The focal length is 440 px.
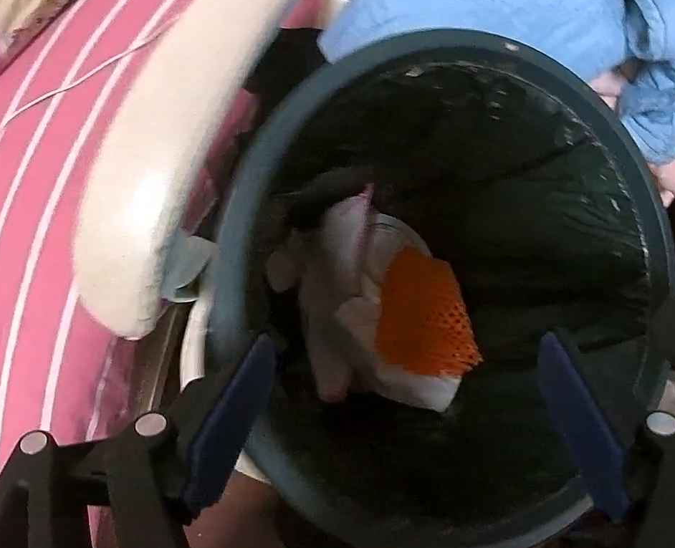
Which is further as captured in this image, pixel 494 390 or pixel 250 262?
pixel 494 390

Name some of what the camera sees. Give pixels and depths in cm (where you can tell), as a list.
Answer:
- cream chair (173, 179): 25.4 cm
- orange foam net (423, 315)
- dark round trash bin (653, 215): 22.5 cm

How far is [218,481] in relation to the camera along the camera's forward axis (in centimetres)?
8.5

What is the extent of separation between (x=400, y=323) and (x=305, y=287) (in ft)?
0.326

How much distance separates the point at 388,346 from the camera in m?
0.365

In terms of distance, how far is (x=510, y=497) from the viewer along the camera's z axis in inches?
8.55

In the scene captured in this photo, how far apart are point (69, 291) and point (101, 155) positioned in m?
0.232

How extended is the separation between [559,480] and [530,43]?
0.284 metres

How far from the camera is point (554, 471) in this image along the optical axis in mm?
225

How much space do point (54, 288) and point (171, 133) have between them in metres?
0.280

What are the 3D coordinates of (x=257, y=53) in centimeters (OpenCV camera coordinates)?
(-5.9, -14.8, 27.4)

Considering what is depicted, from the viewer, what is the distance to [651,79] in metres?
0.277

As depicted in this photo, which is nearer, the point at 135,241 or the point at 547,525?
the point at 547,525

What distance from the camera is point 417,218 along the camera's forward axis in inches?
16.98

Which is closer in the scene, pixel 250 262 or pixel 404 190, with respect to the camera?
pixel 250 262

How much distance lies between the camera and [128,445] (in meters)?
0.076

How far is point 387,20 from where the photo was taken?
281mm

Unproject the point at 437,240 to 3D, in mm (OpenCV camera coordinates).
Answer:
(99, -33, 431)
